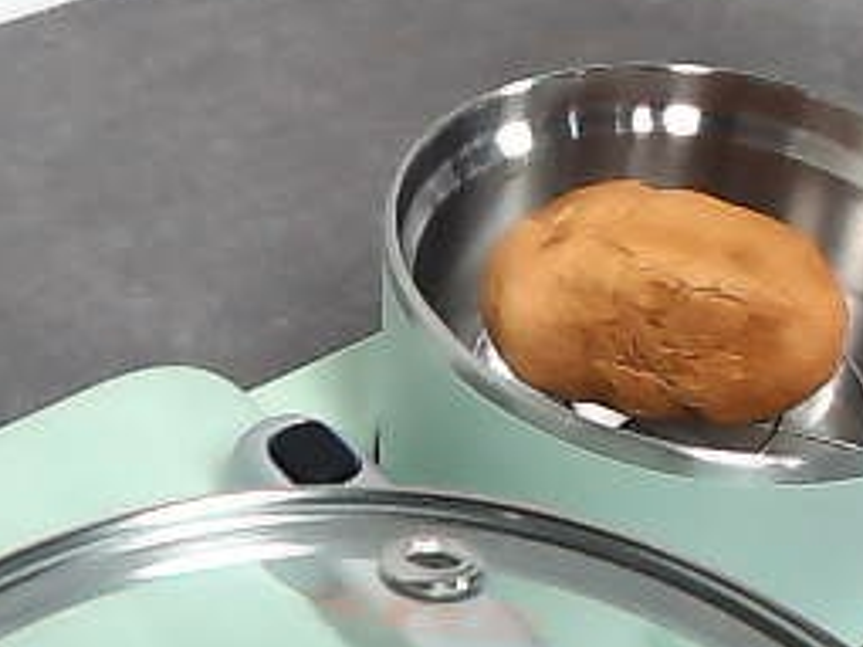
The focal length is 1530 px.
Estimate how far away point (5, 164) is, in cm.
62.5
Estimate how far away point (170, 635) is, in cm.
35.4
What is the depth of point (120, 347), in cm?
55.1
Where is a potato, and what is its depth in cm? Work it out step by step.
Position in the image: (665, 299)
Endpoints: (486, 270), (847, 342)
Span in pixels = sqrt((847 - 486)^2 + (342 - 270)^2) = 368 px
Physical span ≈ 9.1 cm
Depth = focal length * physical span / span in pixels = 1530 * 9.1 / 368 = 37.8 cm
